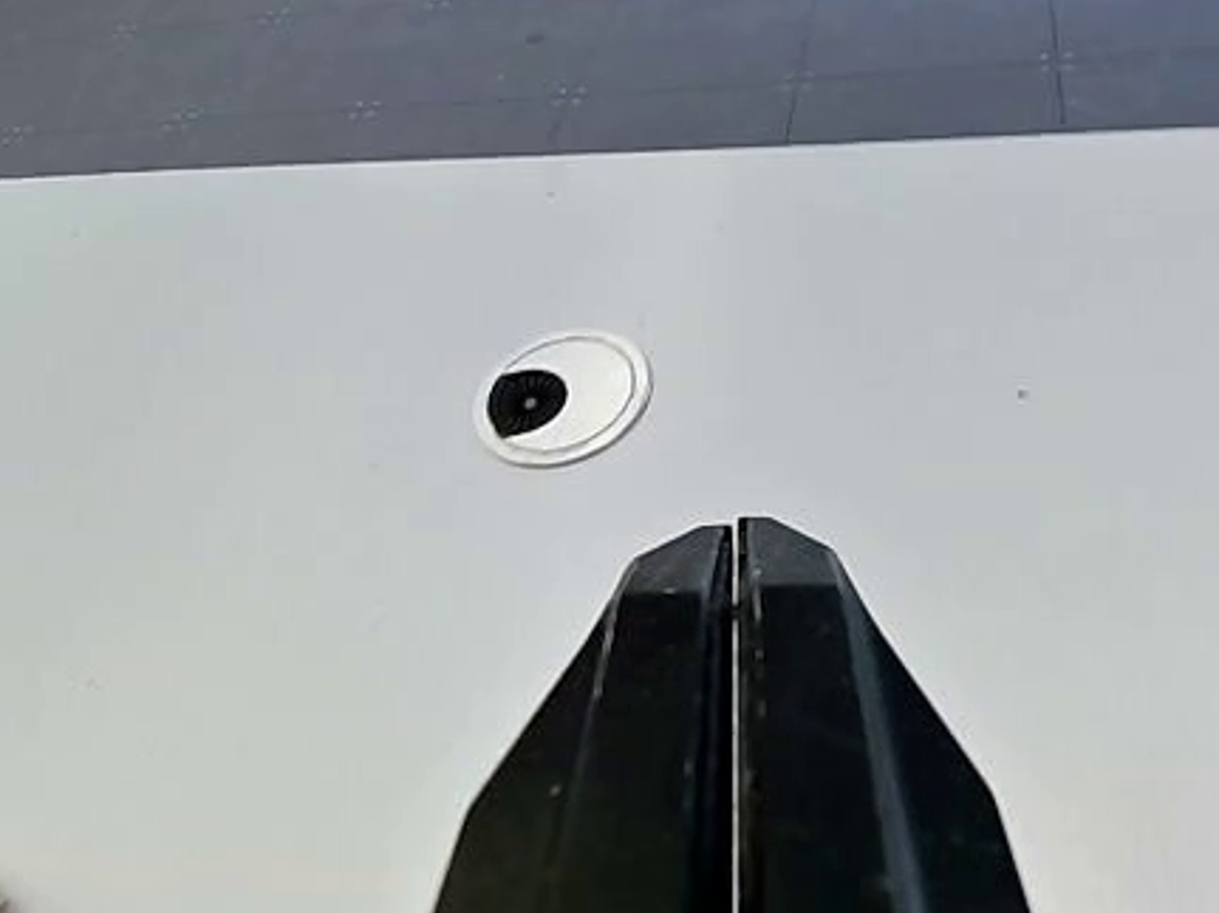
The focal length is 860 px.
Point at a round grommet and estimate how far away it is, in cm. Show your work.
Pixel: (561, 397)
Opposite edges: (482, 439), (644, 358)
Span in the image = √((644 − 482)² + (439 − 358)²) = 181 px
Actual span ≈ 6.1 cm
Depth = focal length × actual span ÷ span in the image = 860 × 6.1 ÷ 181 = 29.0 cm
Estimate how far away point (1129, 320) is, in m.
0.272
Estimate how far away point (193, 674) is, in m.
0.250
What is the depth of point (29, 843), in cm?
22.6
